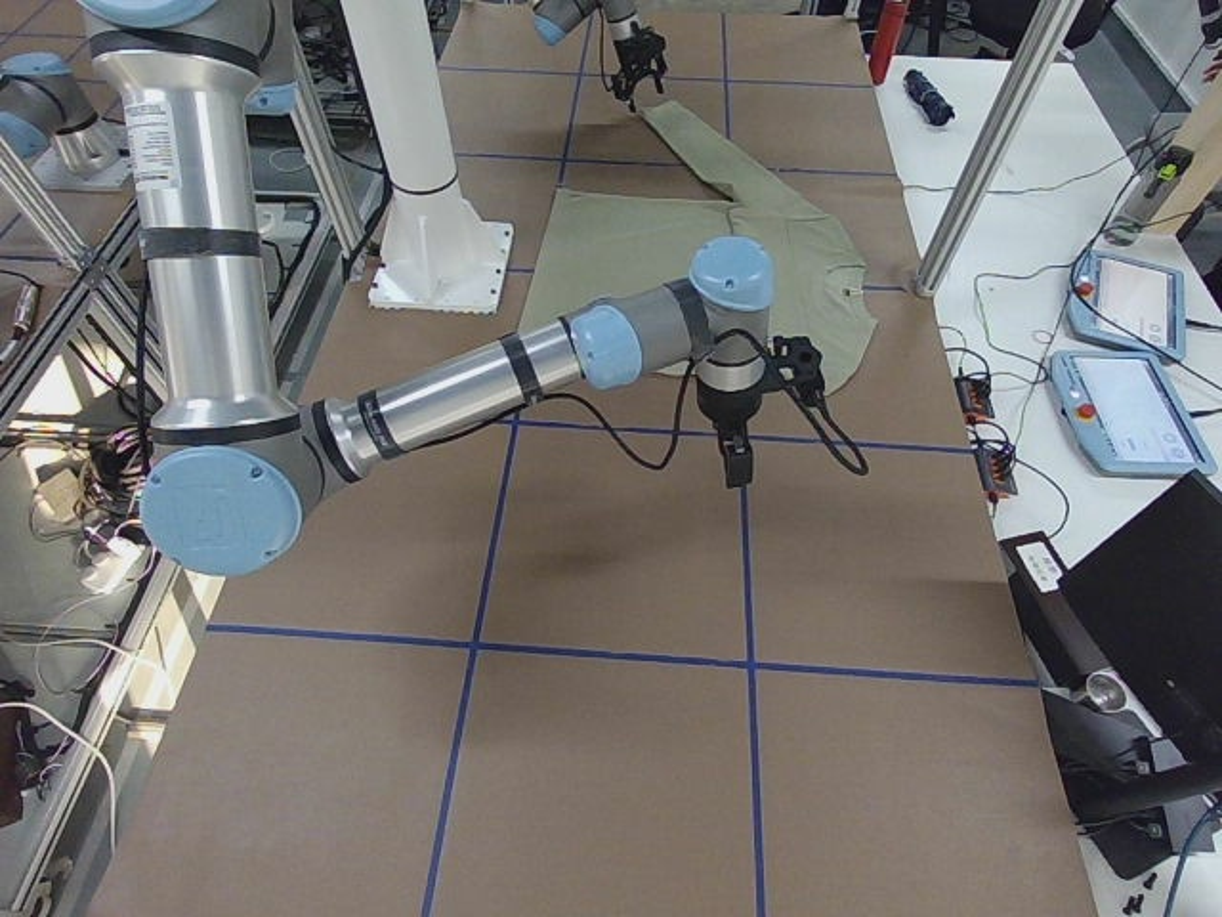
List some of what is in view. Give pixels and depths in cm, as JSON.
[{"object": "red cylinder bottle", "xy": [888, 31], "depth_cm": 199.0}, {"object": "aluminium frame post", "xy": [1007, 132], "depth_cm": 113.4}, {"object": "black laptop", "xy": [1127, 642], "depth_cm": 92.2}, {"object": "dark folded umbrella", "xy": [938, 111], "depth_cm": 196.0}]
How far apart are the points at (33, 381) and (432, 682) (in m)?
1.08
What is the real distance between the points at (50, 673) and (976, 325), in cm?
231.5
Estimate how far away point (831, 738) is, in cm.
95.0
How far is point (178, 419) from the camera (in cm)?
56.9
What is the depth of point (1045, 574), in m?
1.12
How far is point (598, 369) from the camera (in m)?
0.64
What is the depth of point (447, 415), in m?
0.75
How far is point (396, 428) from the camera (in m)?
0.74
